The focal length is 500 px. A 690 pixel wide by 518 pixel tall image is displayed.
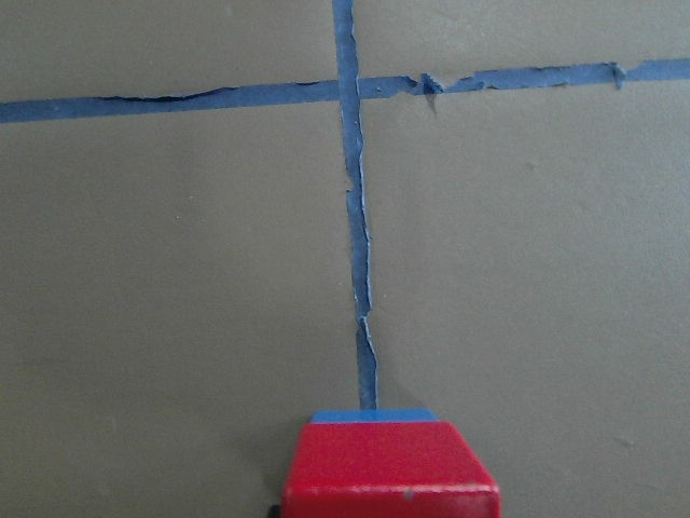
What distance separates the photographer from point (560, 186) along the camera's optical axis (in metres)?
0.227

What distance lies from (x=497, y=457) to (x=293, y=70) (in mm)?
194

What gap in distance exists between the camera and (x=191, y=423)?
0.215 m

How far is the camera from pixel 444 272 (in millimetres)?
223

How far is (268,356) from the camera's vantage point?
21.8 centimetres

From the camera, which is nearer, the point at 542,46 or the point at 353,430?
the point at 353,430

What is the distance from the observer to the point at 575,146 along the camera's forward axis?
0.753ft

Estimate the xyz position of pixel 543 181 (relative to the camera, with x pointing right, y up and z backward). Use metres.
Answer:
(0.090, 0.036, -0.228)

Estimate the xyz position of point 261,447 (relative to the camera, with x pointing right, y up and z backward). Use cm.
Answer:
(-3.6, -7.9, -21.4)

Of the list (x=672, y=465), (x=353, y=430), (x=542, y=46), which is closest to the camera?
(x=353, y=430)

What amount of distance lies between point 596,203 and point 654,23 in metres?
0.094

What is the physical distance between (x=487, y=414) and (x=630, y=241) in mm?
101

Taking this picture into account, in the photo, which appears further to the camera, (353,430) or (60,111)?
(60,111)

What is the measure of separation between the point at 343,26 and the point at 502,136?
0.298 ft

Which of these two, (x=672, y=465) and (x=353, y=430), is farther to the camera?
(x=672, y=465)

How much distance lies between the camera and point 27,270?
22.2 centimetres

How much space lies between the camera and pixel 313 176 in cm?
22.8

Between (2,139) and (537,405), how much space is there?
0.268m

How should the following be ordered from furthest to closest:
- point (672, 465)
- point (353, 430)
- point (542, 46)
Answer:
point (542, 46)
point (672, 465)
point (353, 430)

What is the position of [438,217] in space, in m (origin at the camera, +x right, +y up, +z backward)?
(0.042, 0.020, -0.225)

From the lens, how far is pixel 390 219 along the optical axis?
22.5 centimetres

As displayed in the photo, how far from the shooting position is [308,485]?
12.9 centimetres

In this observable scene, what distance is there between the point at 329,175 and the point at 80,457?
16.2 cm
